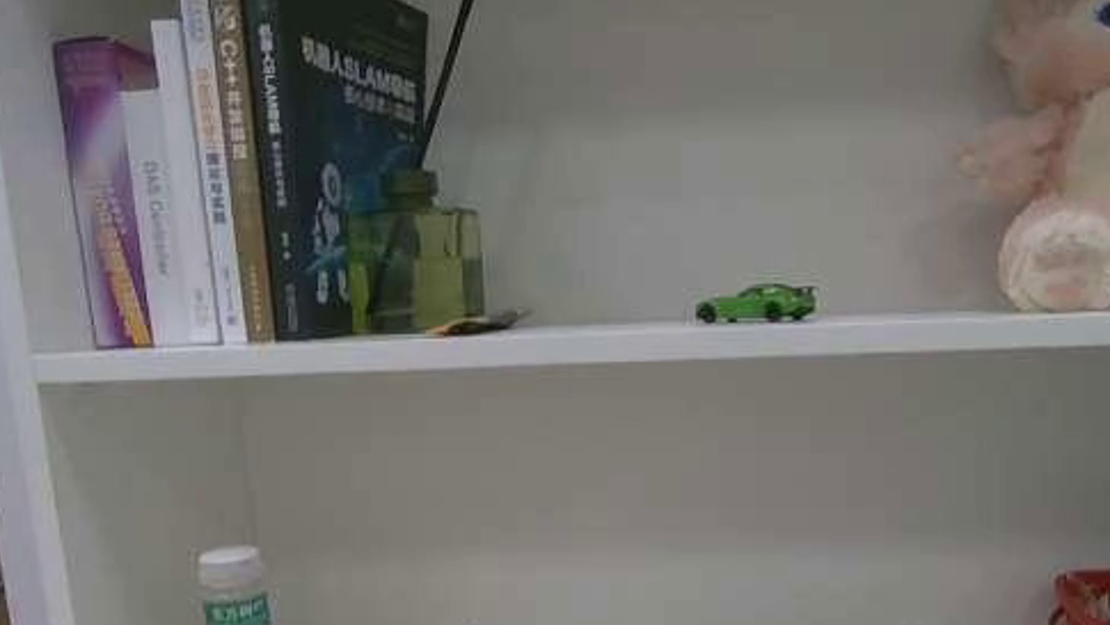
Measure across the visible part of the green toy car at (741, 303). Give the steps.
Real span ≈ 8.1 cm
Endpoints: (696, 305), (815, 301)
Span in the image = √((815 - 696)² + (305 - 301)²) = 119 px
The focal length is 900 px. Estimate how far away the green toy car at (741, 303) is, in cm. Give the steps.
Distance = focal length · real span / span in the image = 900 · 8.1 / 119 = 61.3 cm
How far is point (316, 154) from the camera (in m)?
0.62
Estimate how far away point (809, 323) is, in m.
0.54
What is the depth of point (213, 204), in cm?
59.6
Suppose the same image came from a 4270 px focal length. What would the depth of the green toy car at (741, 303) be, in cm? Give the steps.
Distance = focal length · real span / span in the image = 4270 · 8.1 / 119 = 290.6 cm
